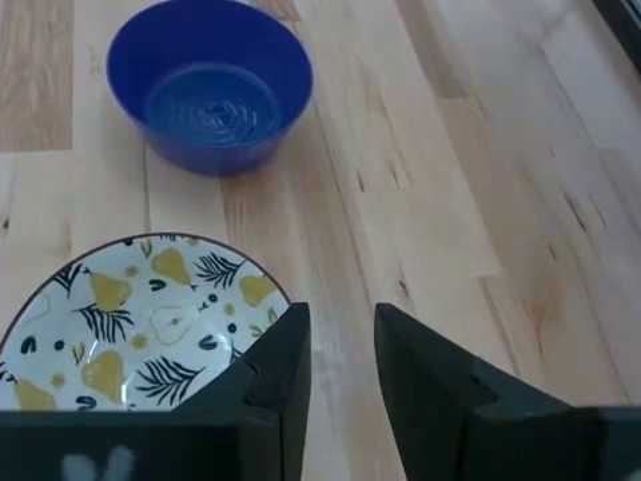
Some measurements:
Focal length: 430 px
point column 230, row 110 z-depth	296 mm
camera depth of point column 251, row 233	266 mm
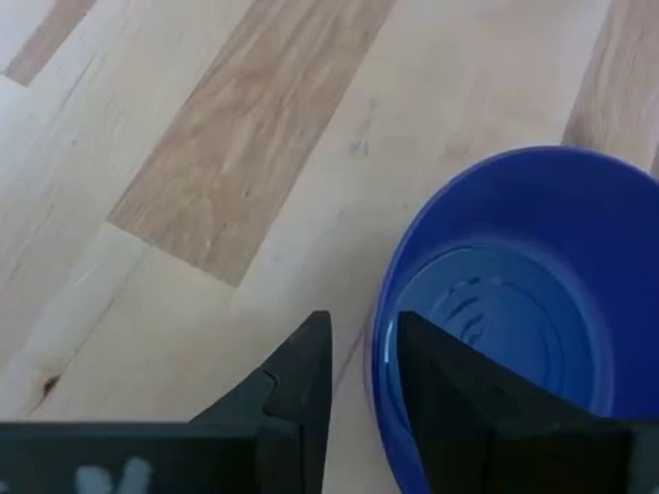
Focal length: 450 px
point column 516, row 250 z-depth	159 mm
camera depth of point column 442, row 240	152 mm
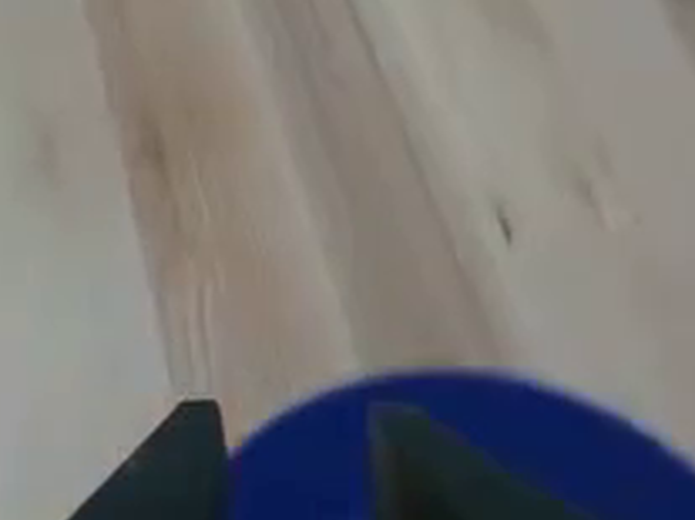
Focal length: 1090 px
point column 186, row 52 z-depth	299 mm
camera depth of point column 407, row 226	283 mm
